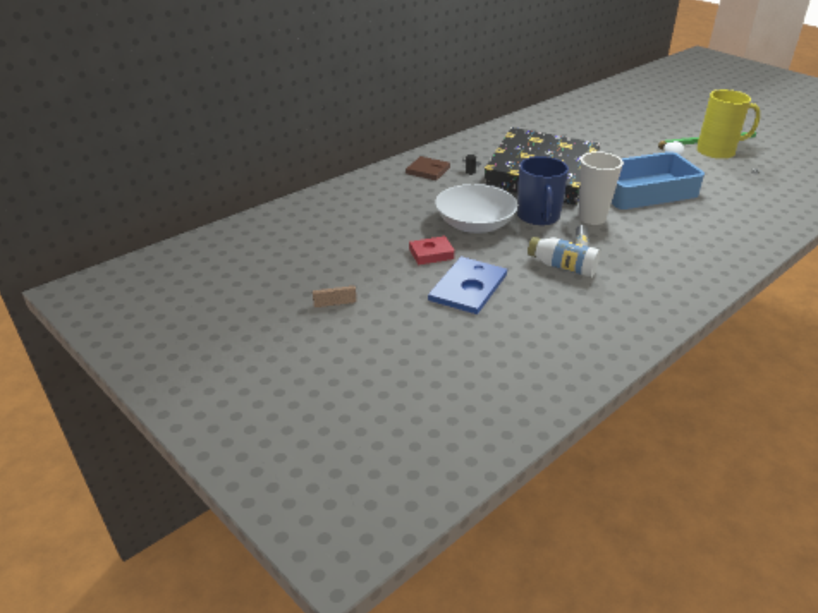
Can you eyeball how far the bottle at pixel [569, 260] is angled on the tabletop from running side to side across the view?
29 degrees.
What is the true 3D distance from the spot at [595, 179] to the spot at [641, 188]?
13 centimeters.
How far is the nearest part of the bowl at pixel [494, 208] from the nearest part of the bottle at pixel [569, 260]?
6 centimeters.
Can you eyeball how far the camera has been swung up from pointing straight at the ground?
54 degrees.
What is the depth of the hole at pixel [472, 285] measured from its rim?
1 centimeter.
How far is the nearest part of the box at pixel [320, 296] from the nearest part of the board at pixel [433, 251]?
13 centimeters.
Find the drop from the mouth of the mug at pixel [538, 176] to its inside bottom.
8 centimeters.
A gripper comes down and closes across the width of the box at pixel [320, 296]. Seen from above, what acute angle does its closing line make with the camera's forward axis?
12 degrees.
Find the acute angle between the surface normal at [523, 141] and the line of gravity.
9 degrees.
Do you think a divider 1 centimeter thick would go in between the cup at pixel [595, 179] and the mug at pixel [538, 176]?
Yes.
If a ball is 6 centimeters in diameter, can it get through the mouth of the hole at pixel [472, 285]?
No.
